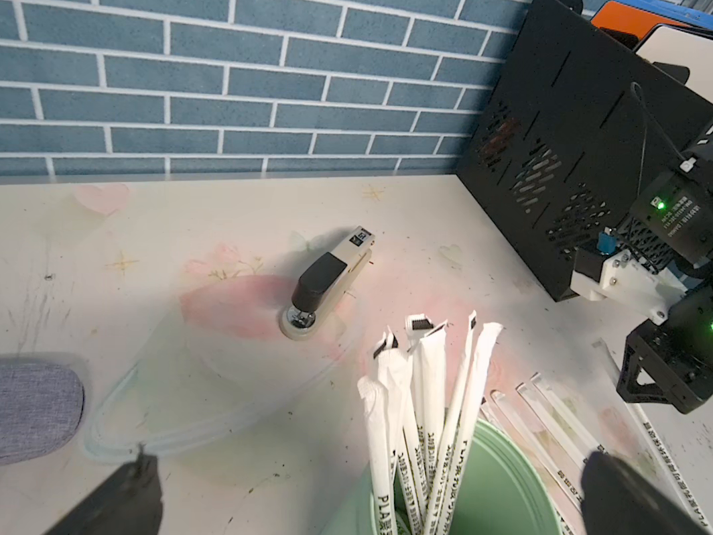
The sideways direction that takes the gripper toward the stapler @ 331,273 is left.
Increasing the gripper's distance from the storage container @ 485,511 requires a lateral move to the left.
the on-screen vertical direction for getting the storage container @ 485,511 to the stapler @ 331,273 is up
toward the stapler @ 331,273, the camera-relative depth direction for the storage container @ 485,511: farther
